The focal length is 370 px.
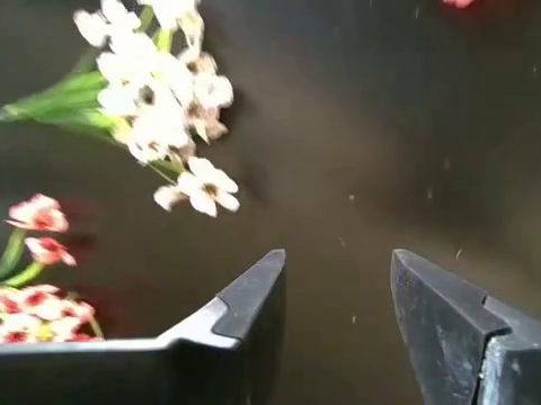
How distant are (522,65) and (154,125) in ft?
0.724

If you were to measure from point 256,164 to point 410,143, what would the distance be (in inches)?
4.04

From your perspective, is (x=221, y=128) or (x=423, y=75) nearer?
(x=423, y=75)

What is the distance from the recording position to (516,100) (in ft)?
0.611

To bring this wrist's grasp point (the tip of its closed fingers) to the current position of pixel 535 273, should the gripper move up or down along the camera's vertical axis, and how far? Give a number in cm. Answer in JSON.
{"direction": "down", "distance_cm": 2.2}

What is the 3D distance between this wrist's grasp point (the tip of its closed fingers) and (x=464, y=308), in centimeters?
4.4

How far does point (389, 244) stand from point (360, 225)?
22 mm

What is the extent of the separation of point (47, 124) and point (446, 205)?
31.9 cm

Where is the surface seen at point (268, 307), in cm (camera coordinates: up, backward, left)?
(-2.1, -7.3, 0.0)

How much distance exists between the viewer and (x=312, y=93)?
9.12 inches

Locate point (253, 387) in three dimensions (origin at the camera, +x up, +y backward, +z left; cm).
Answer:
(-3.3, -6.5, 0.3)

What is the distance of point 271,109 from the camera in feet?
0.801

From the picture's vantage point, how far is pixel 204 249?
27.8 centimetres

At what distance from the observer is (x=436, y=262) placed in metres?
0.213

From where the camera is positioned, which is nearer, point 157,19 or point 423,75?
point 423,75

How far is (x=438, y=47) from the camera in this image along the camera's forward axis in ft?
0.653

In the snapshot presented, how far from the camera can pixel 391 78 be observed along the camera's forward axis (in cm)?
21.1

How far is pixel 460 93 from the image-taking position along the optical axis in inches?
7.76

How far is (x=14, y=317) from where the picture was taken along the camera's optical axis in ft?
1.086

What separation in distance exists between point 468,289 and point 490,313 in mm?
11

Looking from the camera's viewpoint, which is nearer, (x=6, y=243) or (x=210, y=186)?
(x=210, y=186)

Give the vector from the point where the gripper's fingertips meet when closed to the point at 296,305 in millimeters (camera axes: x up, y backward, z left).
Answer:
(-53, -147, 4)

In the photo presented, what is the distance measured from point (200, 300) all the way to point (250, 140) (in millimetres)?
129

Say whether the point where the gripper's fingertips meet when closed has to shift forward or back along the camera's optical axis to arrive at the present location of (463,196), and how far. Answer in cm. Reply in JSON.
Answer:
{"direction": "forward", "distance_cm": 9.6}

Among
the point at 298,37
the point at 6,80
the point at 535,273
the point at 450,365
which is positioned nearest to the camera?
the point at 450,365

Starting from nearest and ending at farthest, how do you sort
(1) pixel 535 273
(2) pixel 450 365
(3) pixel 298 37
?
(2) pixel 450 365, (1) pixel 535 273, (3) pixel 298 37

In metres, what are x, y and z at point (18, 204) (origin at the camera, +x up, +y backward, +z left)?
(-0.002, -0.352, 0.223)
